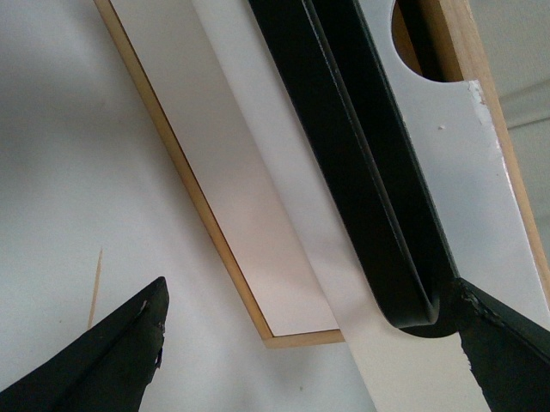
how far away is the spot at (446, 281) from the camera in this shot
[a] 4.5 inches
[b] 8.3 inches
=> [a]
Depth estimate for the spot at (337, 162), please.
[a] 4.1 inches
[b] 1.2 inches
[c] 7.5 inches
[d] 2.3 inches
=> [a]
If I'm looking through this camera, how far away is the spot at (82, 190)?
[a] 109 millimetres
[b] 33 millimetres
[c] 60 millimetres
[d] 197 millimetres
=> [d]
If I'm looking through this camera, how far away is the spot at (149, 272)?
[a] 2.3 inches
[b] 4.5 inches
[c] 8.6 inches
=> [c]
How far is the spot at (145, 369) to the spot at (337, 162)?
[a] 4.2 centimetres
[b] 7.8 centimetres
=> [b]
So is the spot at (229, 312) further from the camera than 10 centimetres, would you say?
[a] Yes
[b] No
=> [a]
